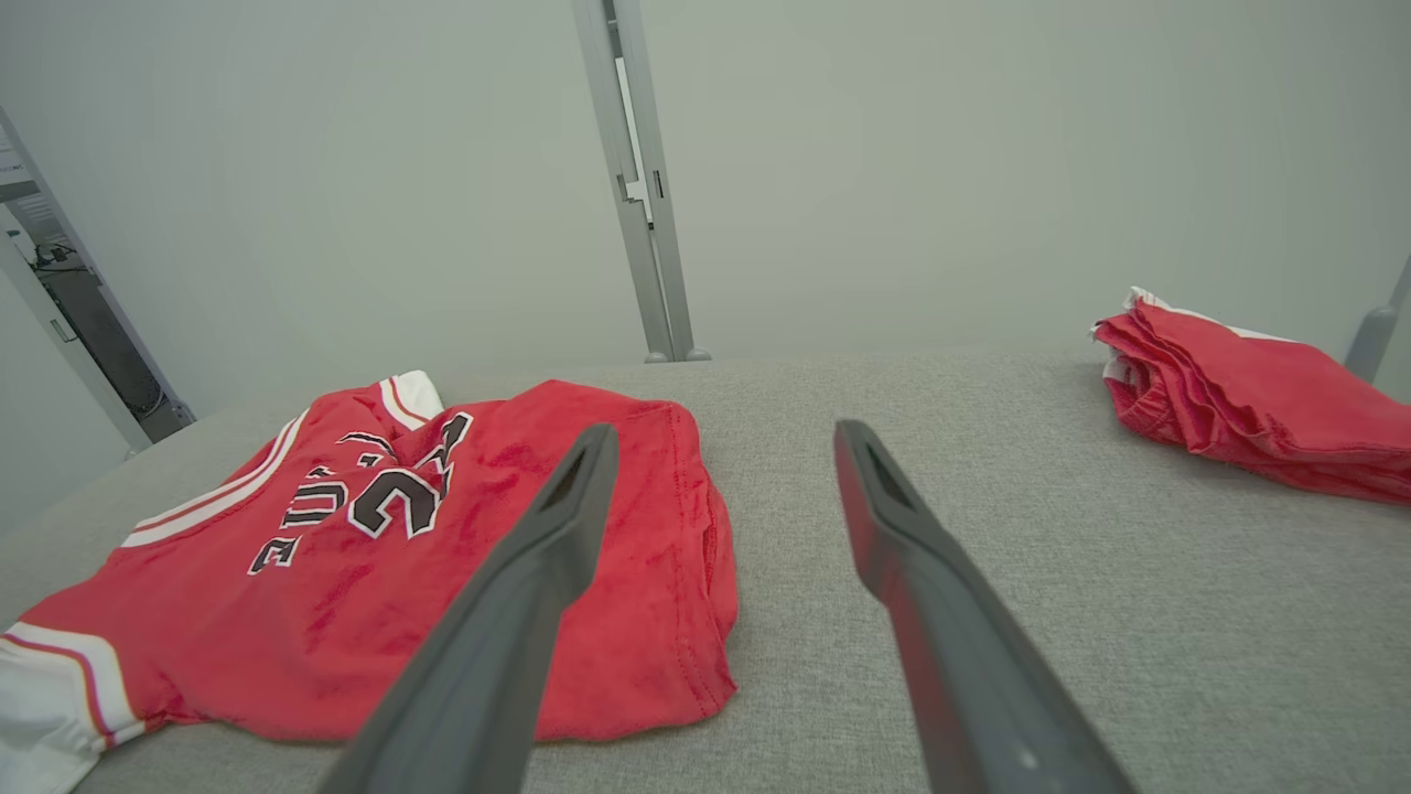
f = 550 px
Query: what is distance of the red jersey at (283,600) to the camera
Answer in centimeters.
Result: The distance between the camera and the red jersey at (283,600) comes out to 25 centimeters.
